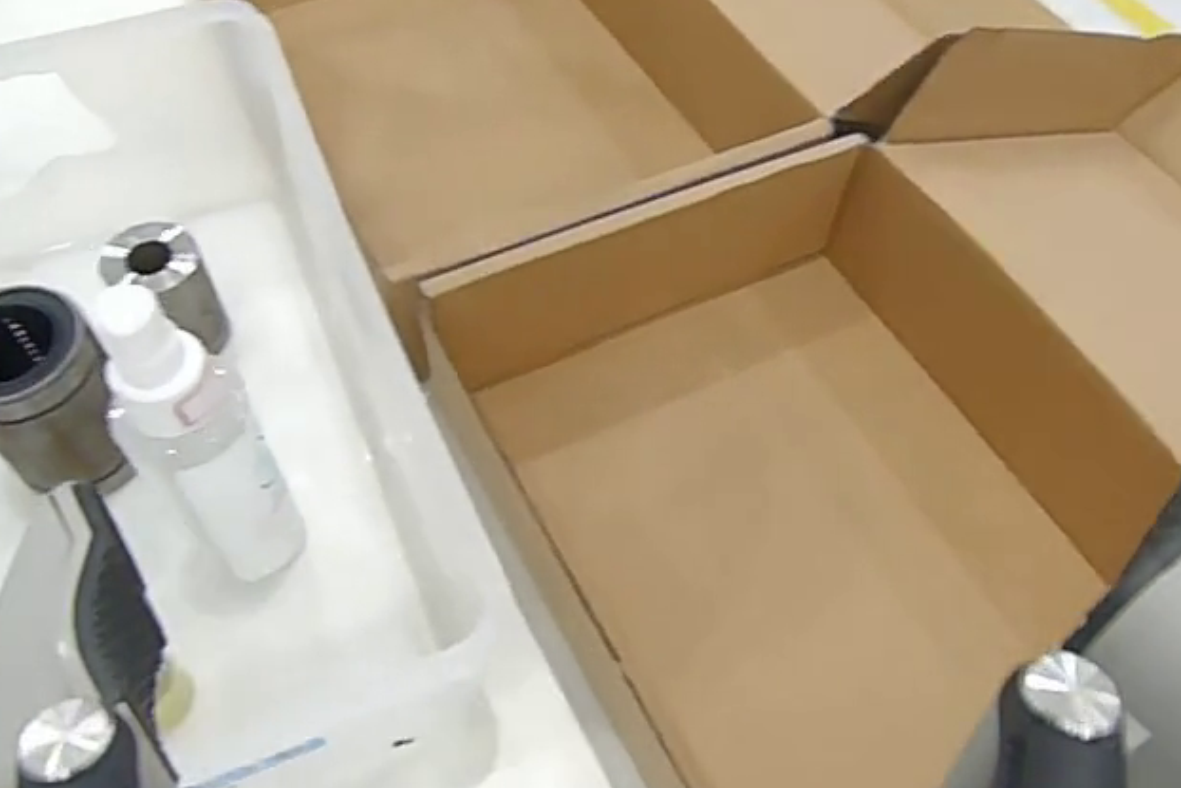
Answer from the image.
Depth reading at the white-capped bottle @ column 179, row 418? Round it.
10 inches.
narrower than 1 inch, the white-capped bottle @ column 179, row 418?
No.
